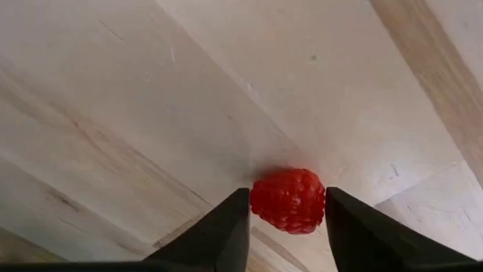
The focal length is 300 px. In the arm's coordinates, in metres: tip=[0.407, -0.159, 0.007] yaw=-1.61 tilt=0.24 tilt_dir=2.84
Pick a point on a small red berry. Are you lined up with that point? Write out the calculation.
Small red berry: pixel (287, 201)
Going straight down, the gripper lands at: (291, 199)
Error right in the picture ~ -0.002 m
Error up in the picture ~ 0.005 m
Picture right, in the arm's axes = (cos(yaw), sin(yaw)) = (cos(-1.61), sin(-1.61)) = (-0.039, -0.999)
Picture up, in the arm's axes = (-sin(yaw), cos(yaw)) = (0.999, -0.039)
Move = error right * picture right + error up * picture up = -0.002 * (-0.039, -0.999) + 0.005 * (0.999, -0.039) = (0.005, 0.002) m
Target = tip + move = (0.407, -0.159) + (0.005, 0.002) = (0.412, -0.157) m
Length of the move = sqrt(0.005**2 + 0.002**2) = 0.005 m
Lined up (within 0.02 m)? 0.005 < 0.02, so yes
